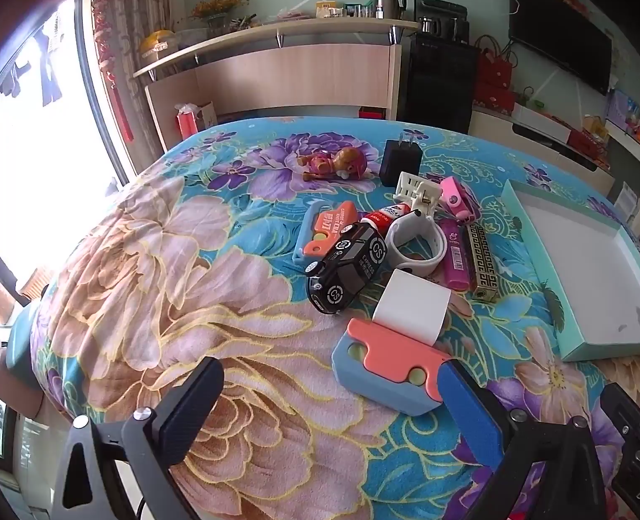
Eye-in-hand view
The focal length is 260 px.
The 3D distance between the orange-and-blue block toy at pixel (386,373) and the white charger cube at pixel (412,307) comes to 4.4 cm.
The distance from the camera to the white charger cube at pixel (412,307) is 14.7 cm.
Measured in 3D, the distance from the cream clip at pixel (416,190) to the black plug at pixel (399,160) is 6.0 cm.
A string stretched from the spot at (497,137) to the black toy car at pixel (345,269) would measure 148.0 cm.
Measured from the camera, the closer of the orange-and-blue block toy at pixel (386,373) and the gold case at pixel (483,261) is the orange-and-blue block toy.
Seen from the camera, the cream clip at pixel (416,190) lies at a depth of 22.2 cm.
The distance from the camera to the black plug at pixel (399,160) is 26.2 cm.
